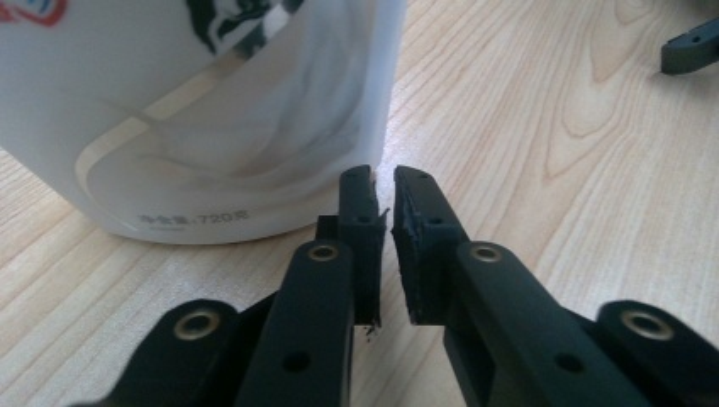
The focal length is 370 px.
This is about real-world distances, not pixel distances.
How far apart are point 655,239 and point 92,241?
0.20 m

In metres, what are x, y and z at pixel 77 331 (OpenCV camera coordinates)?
(-0.083, 0.038, 0.108)

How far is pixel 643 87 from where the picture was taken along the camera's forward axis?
0.18m

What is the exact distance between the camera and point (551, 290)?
129 millimetres

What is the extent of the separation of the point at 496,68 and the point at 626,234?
0.307ft

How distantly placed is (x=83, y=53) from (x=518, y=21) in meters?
0.20

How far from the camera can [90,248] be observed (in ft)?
0.39

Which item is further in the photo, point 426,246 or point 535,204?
point 535,204

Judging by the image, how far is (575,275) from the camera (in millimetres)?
133

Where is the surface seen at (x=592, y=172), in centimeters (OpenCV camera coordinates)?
(9.9, -1.3, 15.5)

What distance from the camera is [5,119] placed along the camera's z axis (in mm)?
74

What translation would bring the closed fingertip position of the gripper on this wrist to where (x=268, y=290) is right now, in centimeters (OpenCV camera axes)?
(-3.9, 2.6, 0.7)

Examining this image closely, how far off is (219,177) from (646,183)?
16.9 cm

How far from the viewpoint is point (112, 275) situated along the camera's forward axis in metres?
0.12

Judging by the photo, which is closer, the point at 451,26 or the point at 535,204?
the point at 535,204

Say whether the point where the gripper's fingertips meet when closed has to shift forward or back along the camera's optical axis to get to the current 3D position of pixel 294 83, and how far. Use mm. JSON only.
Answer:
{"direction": "back", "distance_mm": 32}

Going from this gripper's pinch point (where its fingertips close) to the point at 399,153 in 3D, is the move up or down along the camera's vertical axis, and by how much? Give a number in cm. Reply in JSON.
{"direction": "up", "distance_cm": 2.2}

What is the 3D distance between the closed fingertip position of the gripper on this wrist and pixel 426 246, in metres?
0.03

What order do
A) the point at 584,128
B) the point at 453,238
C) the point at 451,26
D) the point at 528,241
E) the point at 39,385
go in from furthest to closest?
the point at 451,26
the point at 584,128
the point at 528,241
the point at 39,385
the point at 453,238

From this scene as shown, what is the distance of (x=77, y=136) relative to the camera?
0.08 meters

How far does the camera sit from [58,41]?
0.202 ft

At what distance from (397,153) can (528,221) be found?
2.24 inches

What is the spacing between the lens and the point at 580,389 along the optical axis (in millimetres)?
45

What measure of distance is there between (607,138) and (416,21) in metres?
0.11

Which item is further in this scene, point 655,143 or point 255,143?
point 655,143

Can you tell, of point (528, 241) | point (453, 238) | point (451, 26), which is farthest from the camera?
point (451, 26)

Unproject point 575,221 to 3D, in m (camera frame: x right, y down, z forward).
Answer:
(0.084, 0.007, 0.143)
